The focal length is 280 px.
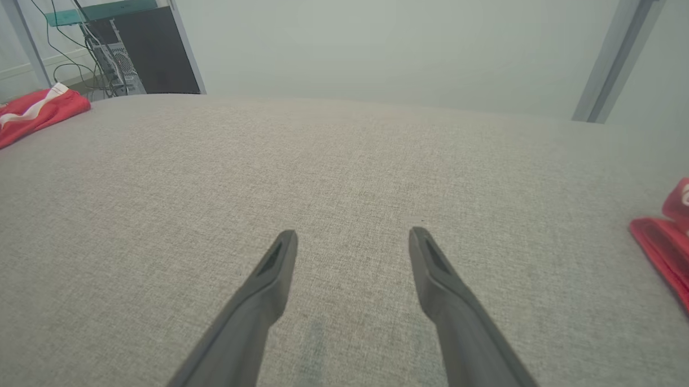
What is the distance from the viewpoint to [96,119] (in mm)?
391

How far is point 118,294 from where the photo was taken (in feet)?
0.493

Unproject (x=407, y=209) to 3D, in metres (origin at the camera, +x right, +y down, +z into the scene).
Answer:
(0.042, 0.011, 0.182)

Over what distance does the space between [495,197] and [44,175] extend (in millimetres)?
398

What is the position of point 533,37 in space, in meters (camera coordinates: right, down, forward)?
(0.353, -0.292, 0.521)

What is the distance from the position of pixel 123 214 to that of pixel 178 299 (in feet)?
0.336

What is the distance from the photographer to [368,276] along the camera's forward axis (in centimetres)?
14.4

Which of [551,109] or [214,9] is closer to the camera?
[551,109]

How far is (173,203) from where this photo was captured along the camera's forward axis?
20.7 cm

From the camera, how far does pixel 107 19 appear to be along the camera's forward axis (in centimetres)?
119.2

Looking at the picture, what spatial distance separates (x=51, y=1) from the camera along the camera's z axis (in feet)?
6.239

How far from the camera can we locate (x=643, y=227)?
5.97 inches

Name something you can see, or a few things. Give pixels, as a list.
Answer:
- shorts [34, 111]

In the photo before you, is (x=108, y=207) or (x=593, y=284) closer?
(x=593, y=284)

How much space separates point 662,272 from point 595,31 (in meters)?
0.555

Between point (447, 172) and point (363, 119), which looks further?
point (363, 119)

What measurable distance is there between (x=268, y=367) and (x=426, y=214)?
12.3cm

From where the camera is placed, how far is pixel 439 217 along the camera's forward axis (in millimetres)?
175
